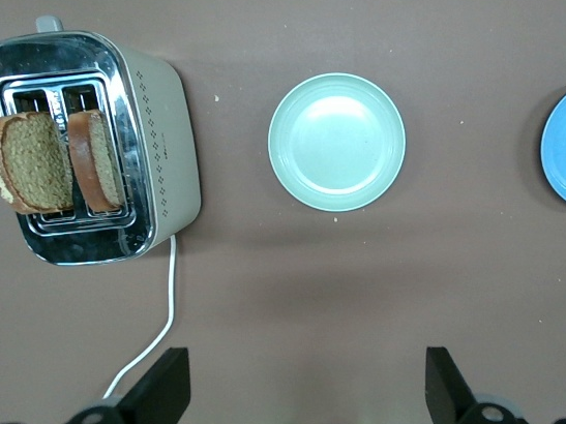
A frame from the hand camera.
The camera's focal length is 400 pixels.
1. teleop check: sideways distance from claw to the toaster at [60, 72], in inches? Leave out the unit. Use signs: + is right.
-10.7
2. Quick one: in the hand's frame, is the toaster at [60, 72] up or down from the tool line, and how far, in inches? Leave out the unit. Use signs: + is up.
6.9
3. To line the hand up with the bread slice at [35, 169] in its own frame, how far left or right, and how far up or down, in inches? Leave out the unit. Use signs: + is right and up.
-11.9, 3.0
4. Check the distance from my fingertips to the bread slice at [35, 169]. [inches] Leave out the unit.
15.8
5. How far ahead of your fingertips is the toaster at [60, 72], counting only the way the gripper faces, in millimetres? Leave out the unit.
260
